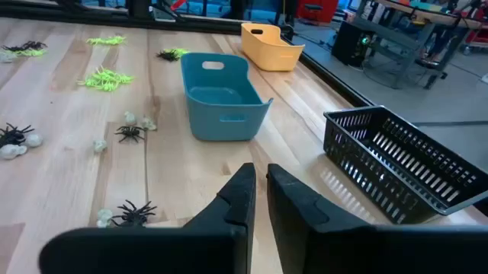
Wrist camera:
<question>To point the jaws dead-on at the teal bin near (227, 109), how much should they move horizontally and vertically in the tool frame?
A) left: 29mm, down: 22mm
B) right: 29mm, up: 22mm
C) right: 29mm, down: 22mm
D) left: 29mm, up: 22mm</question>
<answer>A</answer>
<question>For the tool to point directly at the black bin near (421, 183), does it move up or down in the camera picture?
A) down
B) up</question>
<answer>A</answer>
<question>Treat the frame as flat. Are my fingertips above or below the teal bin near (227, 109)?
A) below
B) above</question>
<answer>A</answer>
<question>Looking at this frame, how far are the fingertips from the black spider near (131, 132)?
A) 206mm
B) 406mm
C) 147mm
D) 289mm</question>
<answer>D</answer>
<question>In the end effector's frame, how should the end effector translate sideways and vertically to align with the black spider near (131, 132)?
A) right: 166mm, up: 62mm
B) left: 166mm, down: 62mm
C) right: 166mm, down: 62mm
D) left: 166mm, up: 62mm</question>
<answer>B</answer>
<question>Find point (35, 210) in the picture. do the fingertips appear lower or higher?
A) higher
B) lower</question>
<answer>A</answer>
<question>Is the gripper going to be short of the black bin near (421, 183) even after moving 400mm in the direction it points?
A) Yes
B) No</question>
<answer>B</answer>
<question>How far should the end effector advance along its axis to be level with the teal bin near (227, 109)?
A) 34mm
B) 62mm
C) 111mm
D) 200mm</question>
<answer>D</answer>
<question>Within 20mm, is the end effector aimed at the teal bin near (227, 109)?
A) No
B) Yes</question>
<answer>A</answer>
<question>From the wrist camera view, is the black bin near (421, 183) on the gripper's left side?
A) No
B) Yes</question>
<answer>A</answer>
